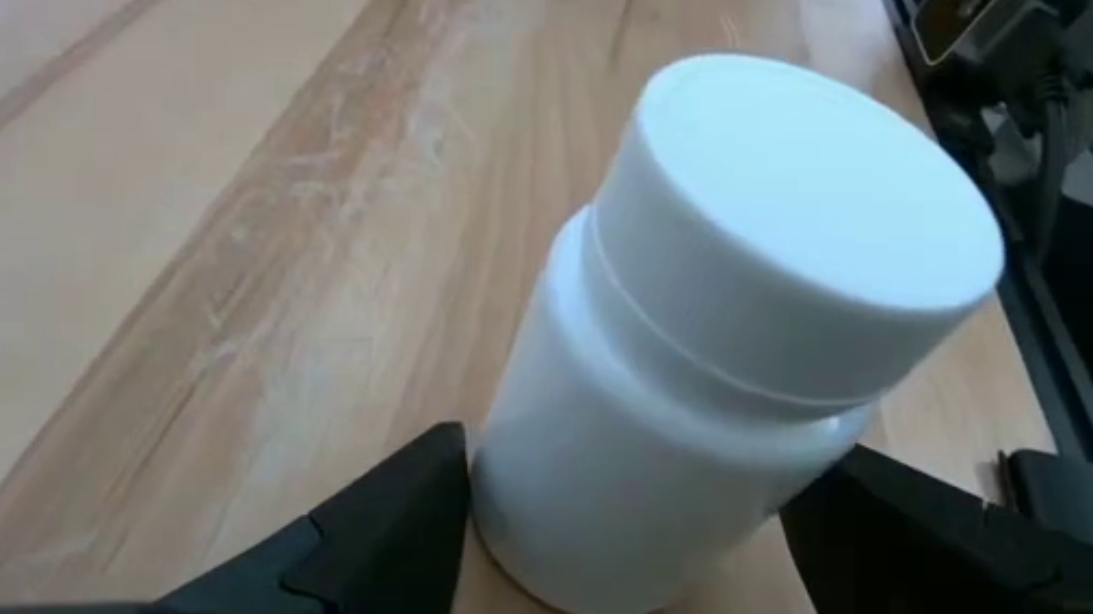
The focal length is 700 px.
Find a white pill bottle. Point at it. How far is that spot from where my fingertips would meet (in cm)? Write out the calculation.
Where the fingertips would meet: pixel (614, 444), depth ≈ 11.0 cm
White pill bottle: pixel (775, 258), depth ≈ 5.6 cm
Forward = object depth - fingertip depth = 5.6 - 11.0 = -5.4 cm
Right of the fingertips ≈ 0.8 cm
Down from the fingertips ≈ -2.4 cm
Straight-line distance = √(forward² + right² + down²) = √((-5.4)² + 0.8² + (-2.4)²) = 6.0 cm
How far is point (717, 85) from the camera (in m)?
0.070
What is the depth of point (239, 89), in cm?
15.3
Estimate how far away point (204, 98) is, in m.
0.148
